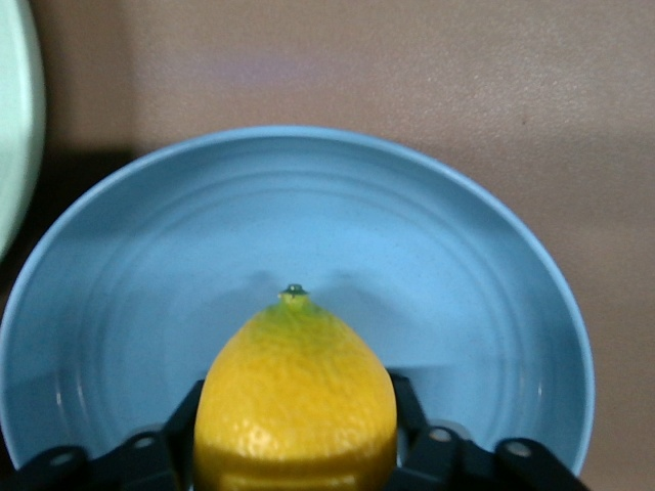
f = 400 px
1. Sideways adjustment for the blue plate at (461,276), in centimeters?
right by 5.5 cm
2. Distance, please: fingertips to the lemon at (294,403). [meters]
0.069 m
